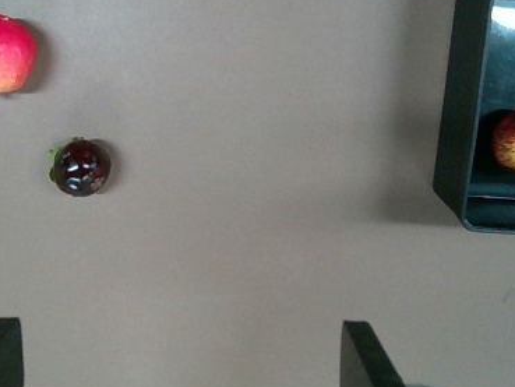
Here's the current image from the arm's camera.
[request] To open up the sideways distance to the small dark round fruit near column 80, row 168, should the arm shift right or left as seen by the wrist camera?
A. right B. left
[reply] A
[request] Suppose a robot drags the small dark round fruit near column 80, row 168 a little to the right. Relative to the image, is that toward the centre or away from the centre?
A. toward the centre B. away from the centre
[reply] A
